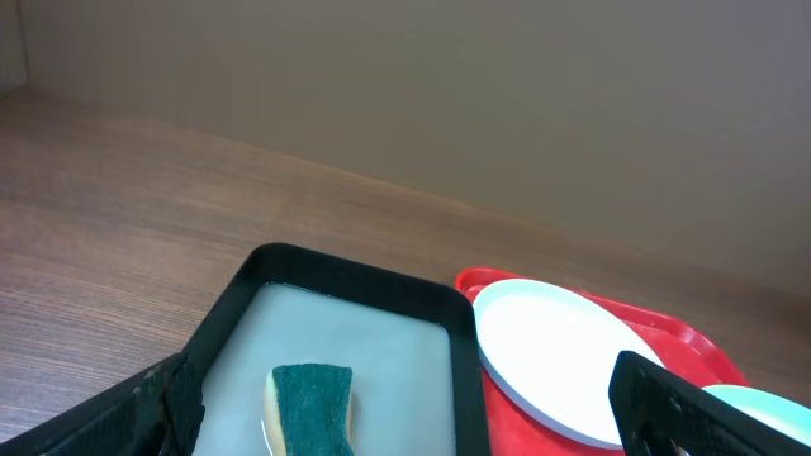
Determine the vertical component, in the gripper camera image, of the sponge's offset from the gripper's pointing line. -> 12.1 cm down
How far past the fingertips, in the pointing direction, is the sponge? -> 10.7 cm
Could you tell me how far to the left or right the plate near (553, 340) is from the fingers? -> 14.1 cm right
